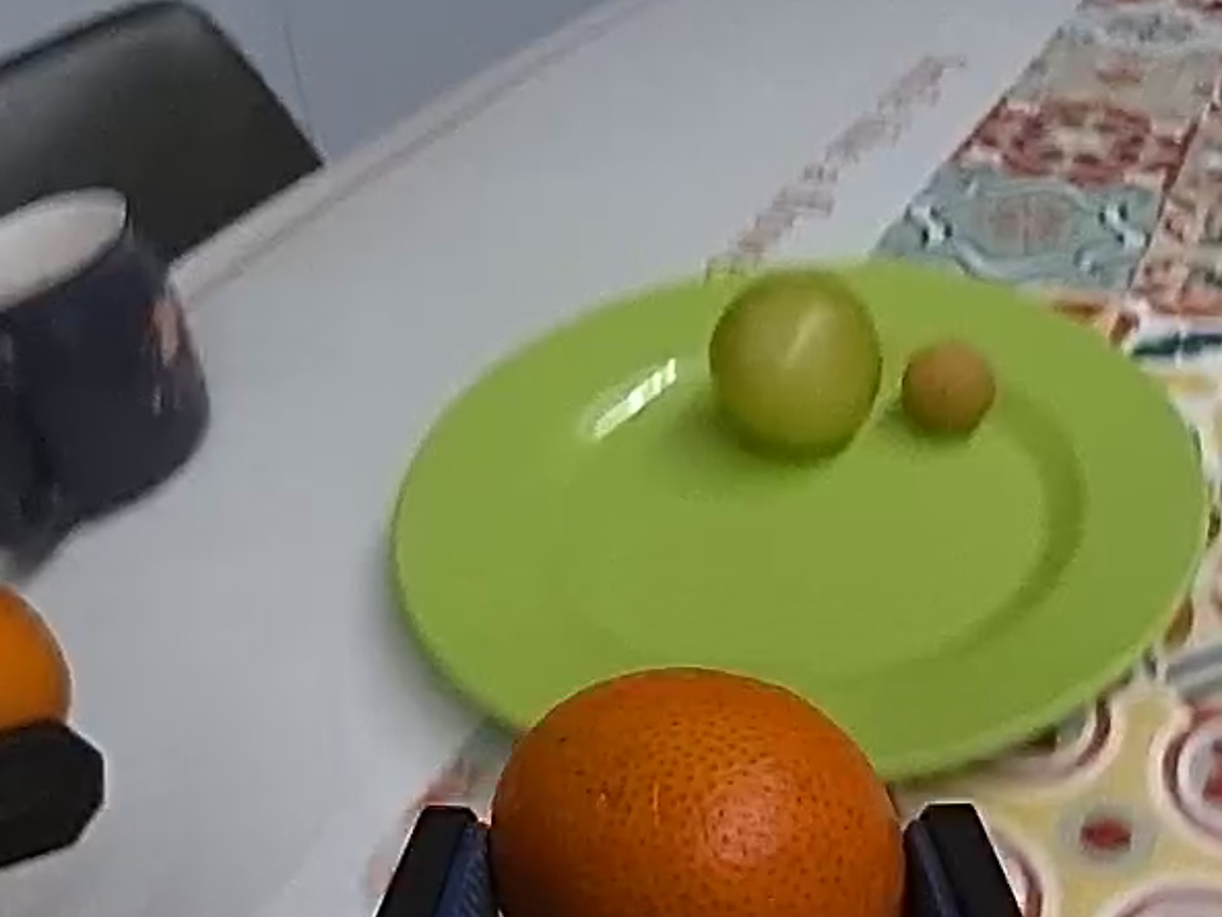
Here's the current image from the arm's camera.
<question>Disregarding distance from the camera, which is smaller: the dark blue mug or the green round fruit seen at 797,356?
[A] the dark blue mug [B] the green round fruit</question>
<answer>B</answer>
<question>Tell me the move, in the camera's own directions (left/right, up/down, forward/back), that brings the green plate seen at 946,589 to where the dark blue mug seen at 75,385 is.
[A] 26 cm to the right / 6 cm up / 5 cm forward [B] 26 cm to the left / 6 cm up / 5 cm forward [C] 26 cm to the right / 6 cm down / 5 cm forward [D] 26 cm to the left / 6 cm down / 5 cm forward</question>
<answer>B</answer>
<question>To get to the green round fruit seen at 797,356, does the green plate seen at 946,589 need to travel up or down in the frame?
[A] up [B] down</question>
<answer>A</answer>
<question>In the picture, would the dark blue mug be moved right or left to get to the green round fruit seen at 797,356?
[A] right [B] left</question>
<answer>A</answer>
